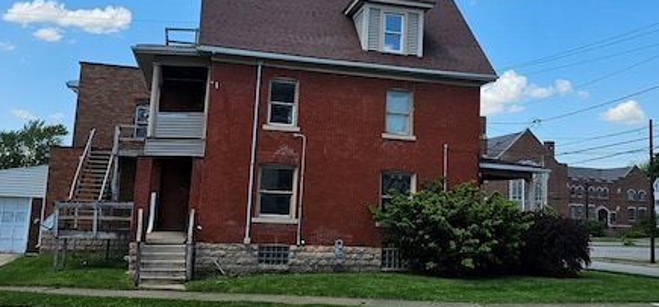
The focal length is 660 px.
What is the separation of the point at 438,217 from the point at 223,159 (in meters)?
6.43

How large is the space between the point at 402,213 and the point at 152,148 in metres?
7.49

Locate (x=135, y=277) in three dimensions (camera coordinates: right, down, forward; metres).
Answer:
(-4.89, 3.13, 17.15)

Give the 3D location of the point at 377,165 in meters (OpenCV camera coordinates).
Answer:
(1.52, 0.37, 20.66)

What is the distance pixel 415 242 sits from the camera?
62.9 ft

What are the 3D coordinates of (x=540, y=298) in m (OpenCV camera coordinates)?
(4.82, 3.32, 15.12)

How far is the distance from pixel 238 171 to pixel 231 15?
5043mm

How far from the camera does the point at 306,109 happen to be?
20.3 metres

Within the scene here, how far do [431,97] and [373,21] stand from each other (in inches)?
121

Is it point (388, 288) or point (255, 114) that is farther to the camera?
point (255, 114)

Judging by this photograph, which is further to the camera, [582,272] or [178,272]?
[582,272]

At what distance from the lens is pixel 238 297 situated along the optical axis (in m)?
15.0

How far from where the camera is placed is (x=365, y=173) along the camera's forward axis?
67.4ft

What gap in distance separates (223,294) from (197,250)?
3594 millimetres

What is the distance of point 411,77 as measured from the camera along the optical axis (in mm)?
21161

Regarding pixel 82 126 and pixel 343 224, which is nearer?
pixel 343 224

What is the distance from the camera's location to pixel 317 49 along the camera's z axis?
20.6 metres

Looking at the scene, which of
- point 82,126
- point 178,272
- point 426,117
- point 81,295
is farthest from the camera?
point 82,126

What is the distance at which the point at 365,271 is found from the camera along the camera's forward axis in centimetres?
1996

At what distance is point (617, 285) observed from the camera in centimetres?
1792

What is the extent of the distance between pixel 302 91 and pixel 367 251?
17.3 feet

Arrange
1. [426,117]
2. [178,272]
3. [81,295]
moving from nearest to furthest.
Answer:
[81,295], [178,272], [426,117]

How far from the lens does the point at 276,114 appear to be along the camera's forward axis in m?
20.3
